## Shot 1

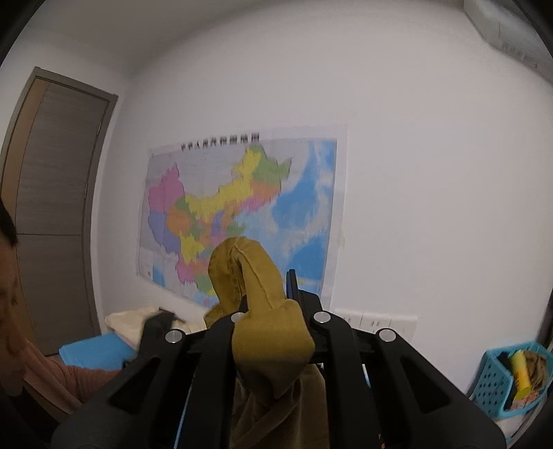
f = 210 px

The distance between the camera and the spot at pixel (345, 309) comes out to 21.0 inches.
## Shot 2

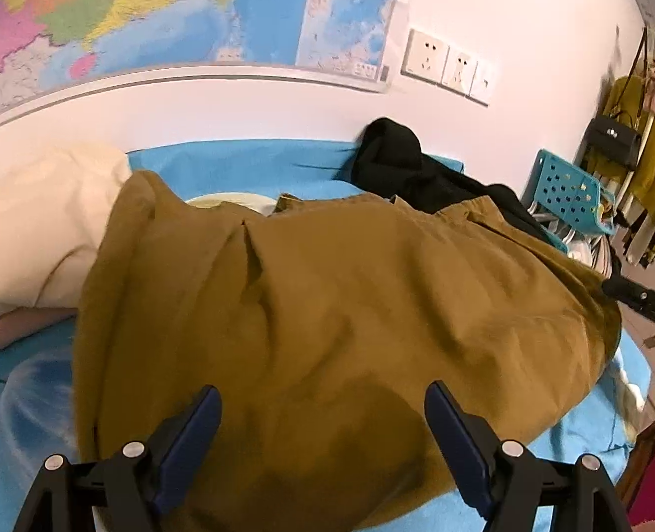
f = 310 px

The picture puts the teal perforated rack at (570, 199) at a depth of 26.0 inches.
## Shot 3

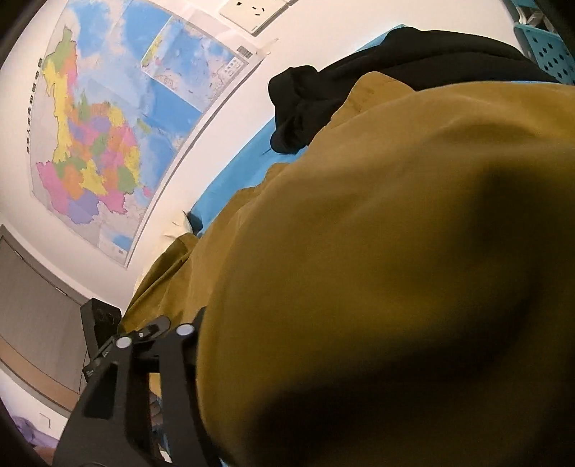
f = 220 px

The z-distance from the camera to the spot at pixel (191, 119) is 14.6 inches.
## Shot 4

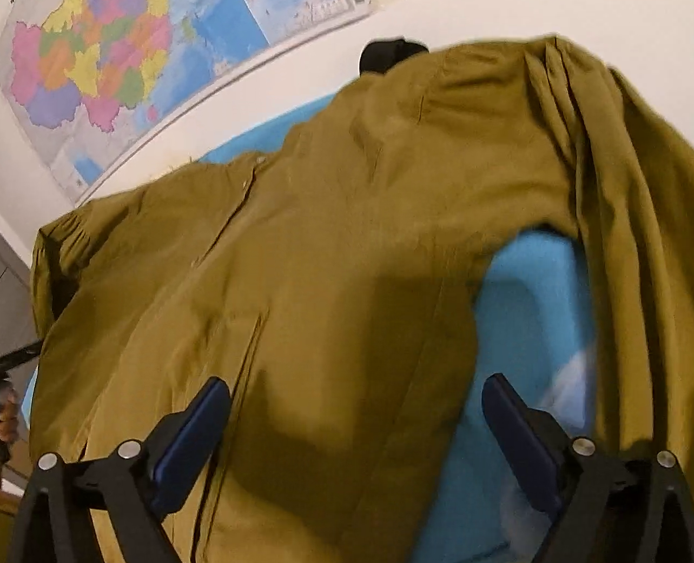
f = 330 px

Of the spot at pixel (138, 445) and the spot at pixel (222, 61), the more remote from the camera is the spot at pixel (222, 61).
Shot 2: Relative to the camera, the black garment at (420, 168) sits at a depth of 16.4 inches.
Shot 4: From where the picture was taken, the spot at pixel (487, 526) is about 3.3 inches away.
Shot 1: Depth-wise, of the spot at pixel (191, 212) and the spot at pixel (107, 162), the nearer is the spot at pixel (191, 212).
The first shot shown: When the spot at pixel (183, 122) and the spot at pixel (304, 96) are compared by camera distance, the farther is the spot at pixel (183, 122).
